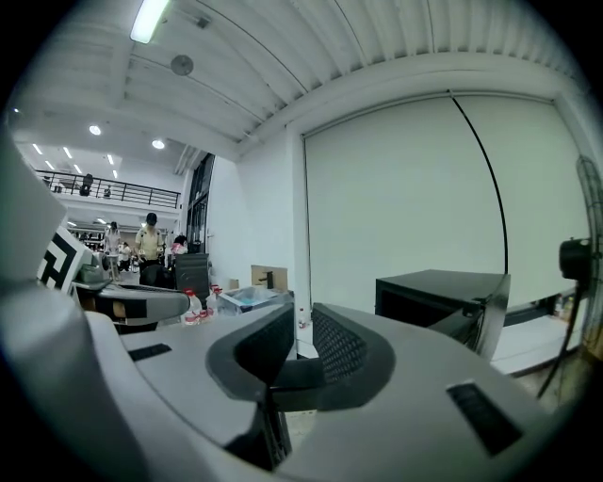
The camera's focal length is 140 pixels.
Operator: hey which is further back, pixel (308, 251) or pixel (364, 216)
Robot: Pixel (308, 251)
Operator: Which one is more distant from the lens: pixel (209, 169) or pixel (256, 248)?
Robot: Pixel (209, 169)
Operator: the depth at pixel (232, 313)? Report lengths in m.
Robot: About 0.95 m
Operator: What distance is pixel (216, 243) from the camera at? Report lengths in m.
Robot: About 2.41 m
Operator: How far back from the lens is pixel (309, 228)? Report lengths in m.
Robot: About 1.50 m
